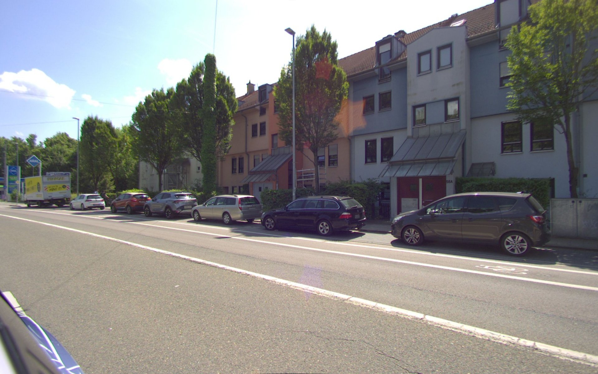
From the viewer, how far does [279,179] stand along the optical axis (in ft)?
72.3

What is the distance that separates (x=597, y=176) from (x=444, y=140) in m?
5.80

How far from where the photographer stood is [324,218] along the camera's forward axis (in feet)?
38.7

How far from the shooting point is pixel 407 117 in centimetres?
1777

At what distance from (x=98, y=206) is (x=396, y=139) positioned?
26.2 metres

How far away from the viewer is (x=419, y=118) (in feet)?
55.0

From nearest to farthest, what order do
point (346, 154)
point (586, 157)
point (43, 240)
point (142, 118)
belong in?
point (43, 240) < point (586, 157) < point (346, 154) < point (142, 118)

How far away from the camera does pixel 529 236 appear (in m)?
7.75

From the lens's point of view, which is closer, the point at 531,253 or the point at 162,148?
the point at 531,253

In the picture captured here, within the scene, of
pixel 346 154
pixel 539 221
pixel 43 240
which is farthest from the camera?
pixel 346 154

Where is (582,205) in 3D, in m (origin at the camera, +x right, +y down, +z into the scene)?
(9.10, 0.60, 9.82)

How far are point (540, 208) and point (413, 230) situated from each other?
3140mm

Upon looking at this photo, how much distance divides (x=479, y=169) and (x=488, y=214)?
8306 mm

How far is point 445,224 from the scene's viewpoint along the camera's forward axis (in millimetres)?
8920

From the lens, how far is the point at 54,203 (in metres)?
34.2

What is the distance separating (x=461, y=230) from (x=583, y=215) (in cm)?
452

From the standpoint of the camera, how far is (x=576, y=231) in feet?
32.5

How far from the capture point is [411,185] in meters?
15.1

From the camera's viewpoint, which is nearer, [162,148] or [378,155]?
[378,155]

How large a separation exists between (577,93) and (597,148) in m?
3.03

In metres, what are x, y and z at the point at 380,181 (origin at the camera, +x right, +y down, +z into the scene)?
(5.31, -0.24, 19.12)

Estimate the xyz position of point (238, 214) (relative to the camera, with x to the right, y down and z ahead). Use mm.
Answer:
(-2734, 1378, 15290)
